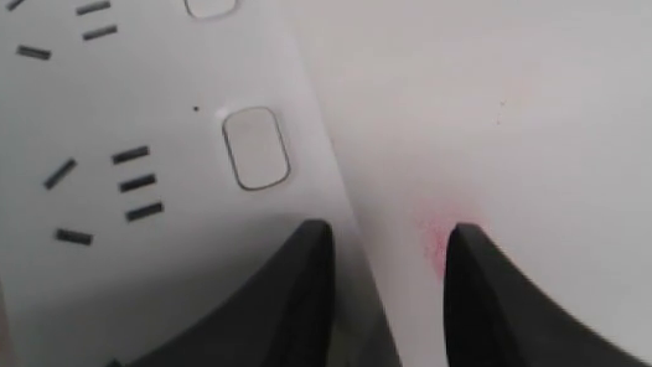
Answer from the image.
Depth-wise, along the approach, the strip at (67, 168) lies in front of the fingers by 0.3 in.
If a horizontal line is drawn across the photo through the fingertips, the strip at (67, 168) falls above it.
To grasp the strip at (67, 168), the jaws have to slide left.
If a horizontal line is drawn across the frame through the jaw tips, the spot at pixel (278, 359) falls below it.
